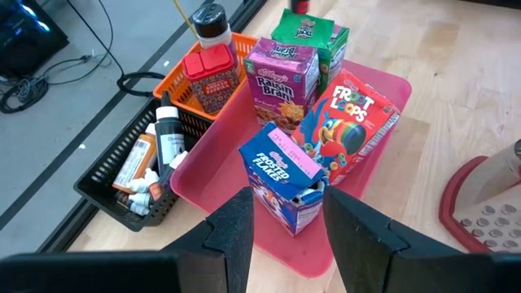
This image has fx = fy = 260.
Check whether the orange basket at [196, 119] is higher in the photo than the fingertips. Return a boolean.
true
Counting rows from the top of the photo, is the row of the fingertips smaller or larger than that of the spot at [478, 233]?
smaller
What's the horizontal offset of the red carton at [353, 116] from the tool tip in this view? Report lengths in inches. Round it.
right by 3
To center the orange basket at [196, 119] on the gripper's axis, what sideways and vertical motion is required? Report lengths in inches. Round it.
left by 4; down by 1
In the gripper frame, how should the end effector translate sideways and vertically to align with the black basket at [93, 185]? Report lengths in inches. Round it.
left by 9; down by 4
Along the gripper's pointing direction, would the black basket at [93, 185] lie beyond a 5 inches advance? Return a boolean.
true
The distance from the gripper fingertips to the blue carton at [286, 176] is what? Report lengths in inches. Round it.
4
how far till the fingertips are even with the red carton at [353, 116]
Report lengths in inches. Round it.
7
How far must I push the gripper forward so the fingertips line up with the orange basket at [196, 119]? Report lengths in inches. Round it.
9
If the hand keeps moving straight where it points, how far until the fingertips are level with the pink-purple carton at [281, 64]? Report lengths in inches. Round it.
7
